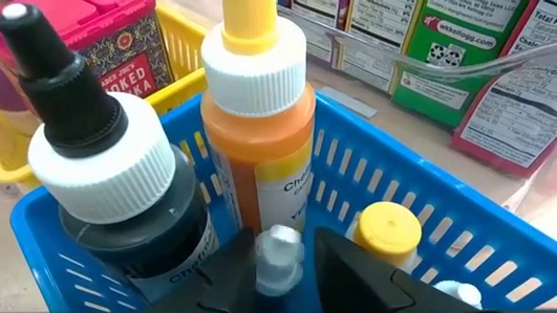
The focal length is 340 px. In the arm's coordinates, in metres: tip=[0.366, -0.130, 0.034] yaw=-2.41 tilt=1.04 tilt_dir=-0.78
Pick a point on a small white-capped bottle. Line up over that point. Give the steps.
Small white-capped bottle: at (277, 253)
Going straight down, the gripper lands at: (292, 245)
Gap right in the image ≈ -0.004 m
Gap up in the image ≈ -0.006 m
Image right, in the arm's axes = (cos(yaw), sin(yaw)) = (cos(-2.41), sin(-2.41)) = (-0.744, -0.668)
Image up, in the arm's axes = (-sin(yaw), cos(yaw)) = (0.668, -0.744)
Move = gap right × image right + gap up × image up = -0.004 × (-0.744, -0.668) + (-0.006) × (0.668, -0.744) = (-0.001, 0.007) m
Target = tip + move = (0.366, -0.130) + (-0.001, 0.007) = (0.365, -0.123) m
Distance to move = √((-0.001)² + 0.007²) = 0.007 m
Lined up to begin with (within 0.02 m)? 0.007 < 0.02, so yes
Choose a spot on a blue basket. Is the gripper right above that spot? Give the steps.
Blue basket: at (72, 273)
Going straight down, the gripper lands at: (292, 245)
Gap right in the image ≈ -0.068 m
Gap up in the image ≈ -0.009 m
Image right, in the arm's axes = (cos(yaw), sin(yaw)) = (cos(-2.41), sin(-2.41)) = (-0.744, -0.668)
Image up, in the arm's axes = (-sin(yaw), cos(yaw)) = (0.668, -0.744)
Move = gap right × image right + gap up × image up = -0.068 × (-0.744, -0.668) + (-0.009) × (0.668, -0.744) = (0.045, 0.052) m
Target = tip + move = (0.366, -0.130) + (0.045, 0.052) = (0.411, -0.078) m
Distance to move = √(0.045² + 0.052²) = 0.069 m
Lined up (within 0.02 m)? 0.069 ≥ 0.02, so no
